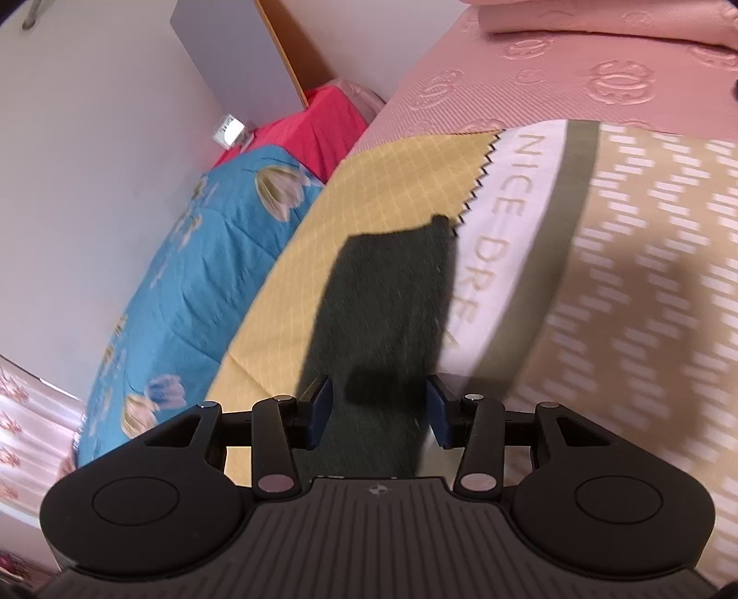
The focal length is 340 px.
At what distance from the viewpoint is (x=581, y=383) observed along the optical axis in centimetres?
10.5

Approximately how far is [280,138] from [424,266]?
66.8 cm

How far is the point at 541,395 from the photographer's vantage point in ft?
0.37

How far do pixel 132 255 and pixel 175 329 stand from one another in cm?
71.1

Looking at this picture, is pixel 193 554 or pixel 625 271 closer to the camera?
pixel 193 554

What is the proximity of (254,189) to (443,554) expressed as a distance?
722mm

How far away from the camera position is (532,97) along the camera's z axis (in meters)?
0.18

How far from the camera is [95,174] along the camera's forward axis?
867 millimetres

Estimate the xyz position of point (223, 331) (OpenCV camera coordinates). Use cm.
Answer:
(-31.7, 6.5, 66.4)

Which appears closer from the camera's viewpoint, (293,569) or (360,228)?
(293,569)

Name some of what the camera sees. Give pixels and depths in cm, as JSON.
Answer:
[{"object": "red cloth", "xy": [314, 125], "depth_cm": 69.1}, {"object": "blue flowered quilt", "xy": [199, 277], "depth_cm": 63.3}, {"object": "bedcover", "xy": [646, 277], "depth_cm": 10.1}, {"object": "pink blanket", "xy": [577, 79], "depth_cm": 15.6}, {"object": "yellow checked panel", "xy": [360, 198], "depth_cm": 25.3}]

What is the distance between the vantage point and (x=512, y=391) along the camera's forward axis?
0.12m

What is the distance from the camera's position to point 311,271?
25.7cm

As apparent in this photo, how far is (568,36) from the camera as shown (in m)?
0.18

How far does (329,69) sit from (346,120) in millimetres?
213

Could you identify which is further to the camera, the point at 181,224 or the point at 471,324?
the point at 181,224

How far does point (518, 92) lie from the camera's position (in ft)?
0.61

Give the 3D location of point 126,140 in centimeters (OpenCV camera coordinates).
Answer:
(-89.8, -57.1, 89.9)
